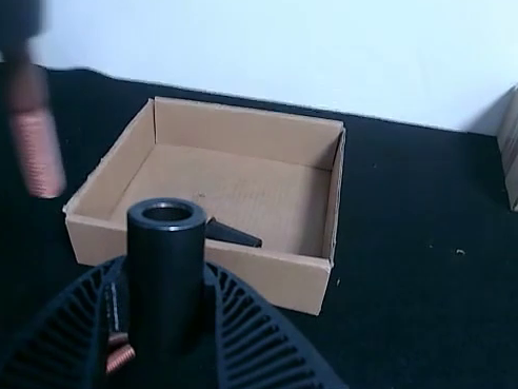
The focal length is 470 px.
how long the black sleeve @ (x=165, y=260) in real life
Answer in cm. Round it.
~4 cm.

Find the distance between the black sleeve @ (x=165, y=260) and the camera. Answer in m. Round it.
~0.11 m.

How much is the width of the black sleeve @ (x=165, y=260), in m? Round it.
~0.02 m.

